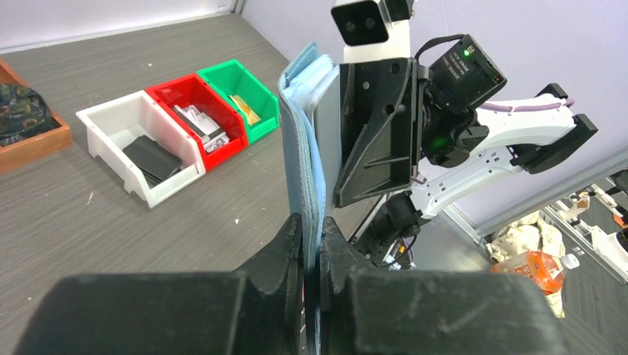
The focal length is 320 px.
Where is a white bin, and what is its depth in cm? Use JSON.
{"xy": [129, 117], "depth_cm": 58.8}
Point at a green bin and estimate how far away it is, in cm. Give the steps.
Location: (232, 80)
Endpoints: (220, 63), (270, 131)
Size in pixels = √((270 − 220)² + (131 − 63)²) = 84 px
Physical size ≈ 18.4 cm
Depth = focal length × physical size ÷ size in pixels = 320 × 18.4 ÷ 84 = 70.1 cm
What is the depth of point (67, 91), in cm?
59.0
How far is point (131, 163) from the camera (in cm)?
48.9
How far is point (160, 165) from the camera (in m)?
0.57
